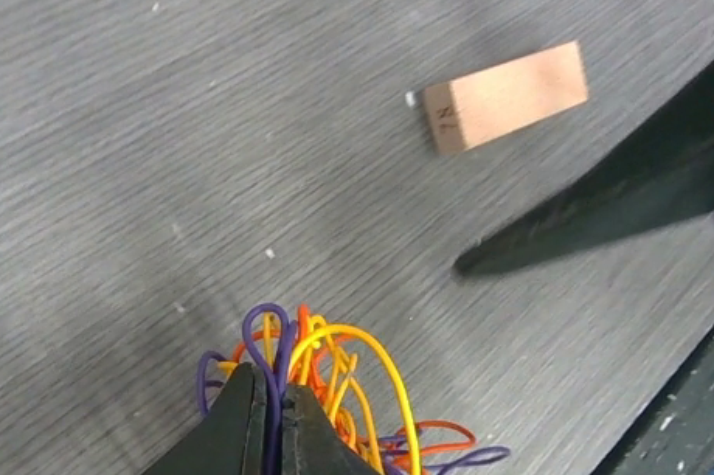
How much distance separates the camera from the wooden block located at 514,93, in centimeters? 24.8cm, roughly.
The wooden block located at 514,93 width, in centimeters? Approximately 2.4cm.
